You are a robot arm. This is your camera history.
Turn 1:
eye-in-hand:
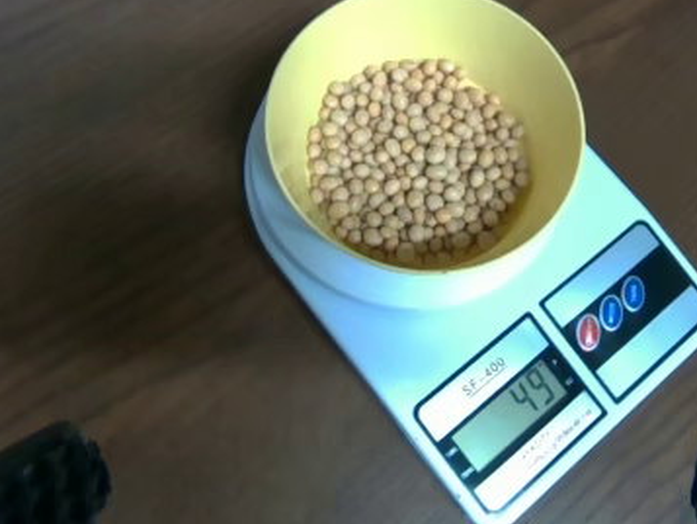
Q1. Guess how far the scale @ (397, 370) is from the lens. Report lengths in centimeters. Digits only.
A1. 26.6

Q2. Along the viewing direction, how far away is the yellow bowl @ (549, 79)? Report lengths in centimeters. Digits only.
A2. 24.4

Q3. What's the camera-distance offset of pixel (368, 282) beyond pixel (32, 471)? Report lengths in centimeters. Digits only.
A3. 17.3

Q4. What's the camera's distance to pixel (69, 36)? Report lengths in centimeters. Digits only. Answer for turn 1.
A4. 33.6

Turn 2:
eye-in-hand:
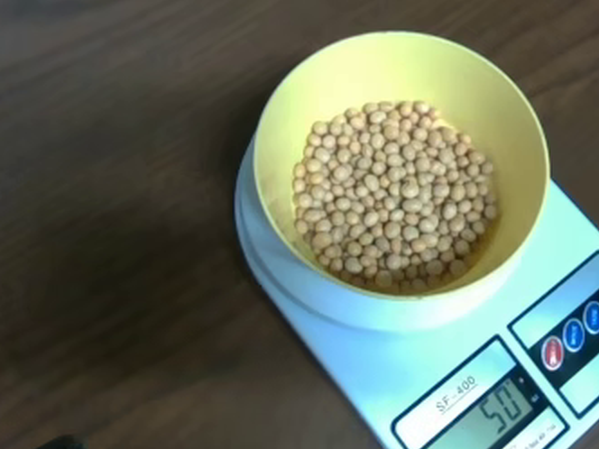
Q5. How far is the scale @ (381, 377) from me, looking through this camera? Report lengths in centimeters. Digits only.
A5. 25.9

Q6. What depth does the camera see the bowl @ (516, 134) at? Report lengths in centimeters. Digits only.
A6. 24.7

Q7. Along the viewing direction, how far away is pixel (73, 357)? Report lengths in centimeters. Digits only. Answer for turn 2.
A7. 29.3

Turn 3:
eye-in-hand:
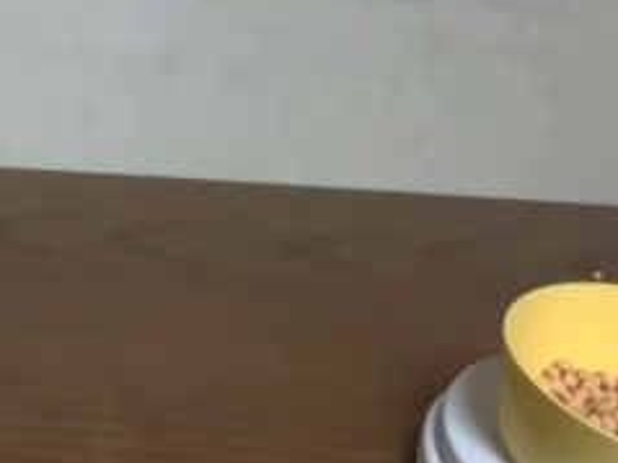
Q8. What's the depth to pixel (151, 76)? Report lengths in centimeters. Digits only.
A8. 58.2

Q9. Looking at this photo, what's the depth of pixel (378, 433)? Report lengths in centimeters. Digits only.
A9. 39.2

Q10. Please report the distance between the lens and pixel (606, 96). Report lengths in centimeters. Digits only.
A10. 68.1

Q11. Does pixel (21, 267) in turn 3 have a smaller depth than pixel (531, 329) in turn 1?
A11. Nope

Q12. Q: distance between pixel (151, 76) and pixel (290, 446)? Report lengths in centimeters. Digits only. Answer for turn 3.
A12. 31.0

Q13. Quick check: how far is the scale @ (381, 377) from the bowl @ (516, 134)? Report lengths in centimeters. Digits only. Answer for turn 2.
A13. 12.3

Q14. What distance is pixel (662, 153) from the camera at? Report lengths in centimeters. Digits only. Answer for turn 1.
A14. 32.1

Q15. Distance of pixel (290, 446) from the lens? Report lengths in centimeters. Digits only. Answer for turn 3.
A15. 36.9

